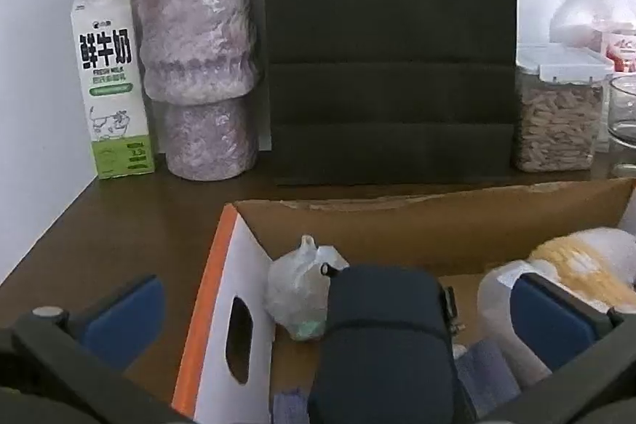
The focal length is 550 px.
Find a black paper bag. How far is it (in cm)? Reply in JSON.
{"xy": [389, 20], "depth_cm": 52.3}
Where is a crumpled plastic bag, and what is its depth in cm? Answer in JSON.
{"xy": [303, 282], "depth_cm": 32.6}
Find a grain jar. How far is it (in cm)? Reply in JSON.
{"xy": [557, 111], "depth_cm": 54.9}
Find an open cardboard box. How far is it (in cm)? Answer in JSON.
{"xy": [436, 217], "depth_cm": 39.8}
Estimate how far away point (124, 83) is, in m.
0.57
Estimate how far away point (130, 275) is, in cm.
42.8
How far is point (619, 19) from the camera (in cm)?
58.1
